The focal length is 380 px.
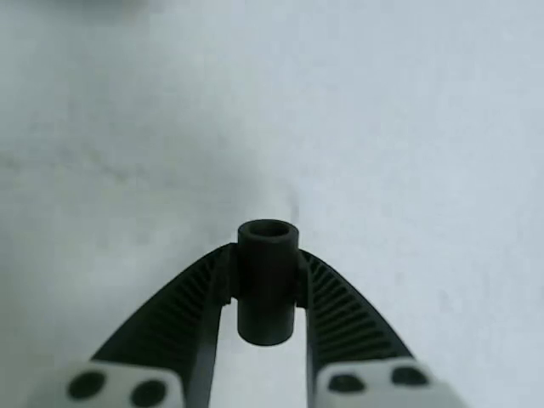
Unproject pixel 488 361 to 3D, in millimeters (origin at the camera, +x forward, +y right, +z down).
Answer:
(163, 89, 67)

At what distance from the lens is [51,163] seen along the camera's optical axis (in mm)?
152

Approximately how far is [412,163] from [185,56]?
98 millimetres

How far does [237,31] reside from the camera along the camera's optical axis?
146 mm

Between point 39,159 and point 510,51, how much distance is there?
0.188 metres

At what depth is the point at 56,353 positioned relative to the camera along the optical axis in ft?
0.533

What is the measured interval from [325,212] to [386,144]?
0.036 m

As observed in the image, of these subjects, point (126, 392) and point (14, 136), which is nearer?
point (126, 392)

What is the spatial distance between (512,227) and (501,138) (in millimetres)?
36

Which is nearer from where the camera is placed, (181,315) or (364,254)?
(181,315)

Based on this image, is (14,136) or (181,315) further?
(14,136)

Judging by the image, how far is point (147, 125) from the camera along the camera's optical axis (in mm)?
151

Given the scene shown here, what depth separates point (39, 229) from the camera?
156mm

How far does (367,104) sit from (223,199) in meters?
0.069

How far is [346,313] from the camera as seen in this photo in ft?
0.327

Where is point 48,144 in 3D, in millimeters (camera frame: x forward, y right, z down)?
(151, -91, -24)

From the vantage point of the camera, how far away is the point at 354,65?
0.487 ft

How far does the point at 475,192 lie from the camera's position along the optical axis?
0.155m

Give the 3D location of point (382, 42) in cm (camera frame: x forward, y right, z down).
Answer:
(14.7, 4.0, -6.2)

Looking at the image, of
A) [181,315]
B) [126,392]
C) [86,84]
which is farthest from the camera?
[86,84]

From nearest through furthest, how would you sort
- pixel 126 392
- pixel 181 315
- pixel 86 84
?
pixel 126 392 < pixel 181 315 < pixel 86 84

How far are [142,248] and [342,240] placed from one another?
82 millimetres

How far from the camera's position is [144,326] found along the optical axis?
0.092 m
